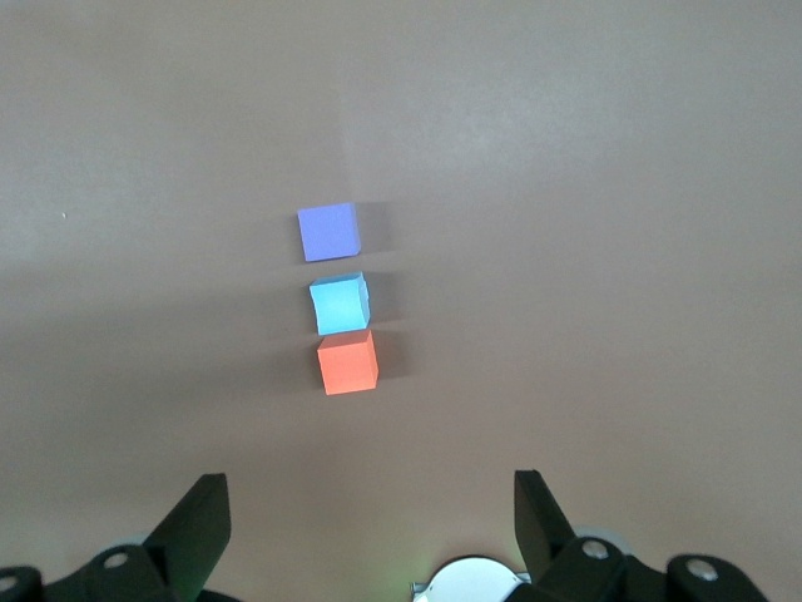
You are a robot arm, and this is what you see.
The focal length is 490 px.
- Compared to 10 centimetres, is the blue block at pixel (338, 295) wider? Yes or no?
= No
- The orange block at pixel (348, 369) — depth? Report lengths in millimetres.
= 592
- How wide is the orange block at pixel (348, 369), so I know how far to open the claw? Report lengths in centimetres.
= 6.7
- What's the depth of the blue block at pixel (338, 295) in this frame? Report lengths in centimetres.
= 58.5
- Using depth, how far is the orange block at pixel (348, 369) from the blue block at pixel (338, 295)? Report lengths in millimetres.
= 91
